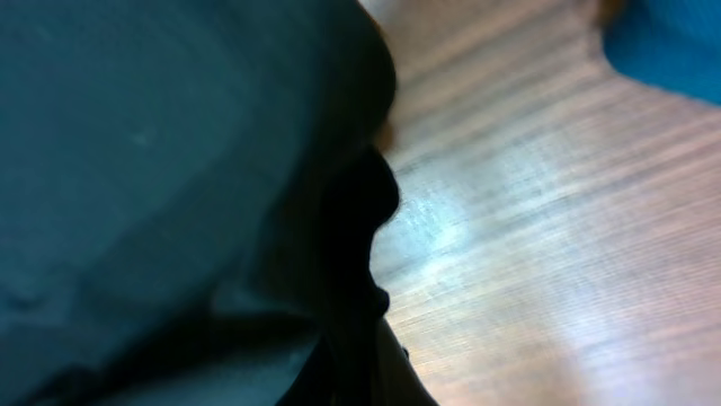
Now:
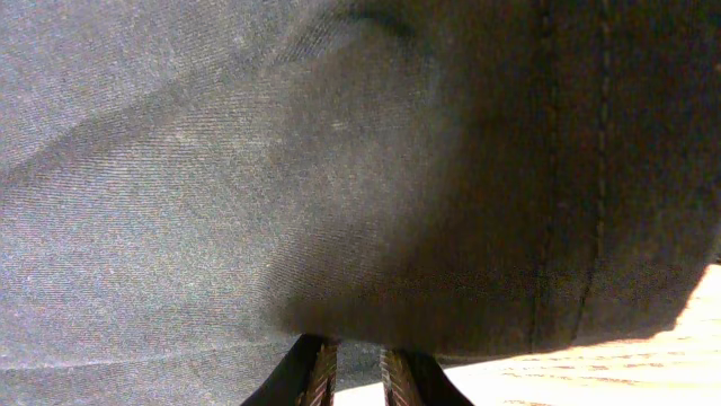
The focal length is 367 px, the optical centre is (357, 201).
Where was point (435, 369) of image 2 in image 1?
on the gripper
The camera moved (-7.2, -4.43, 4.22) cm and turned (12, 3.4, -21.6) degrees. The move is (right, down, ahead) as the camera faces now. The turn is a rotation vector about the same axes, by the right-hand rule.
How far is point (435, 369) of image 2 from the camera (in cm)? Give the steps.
In image 1: it moves with the camera, so can't triangulate
Depth by eye ≈ 6.4 cm
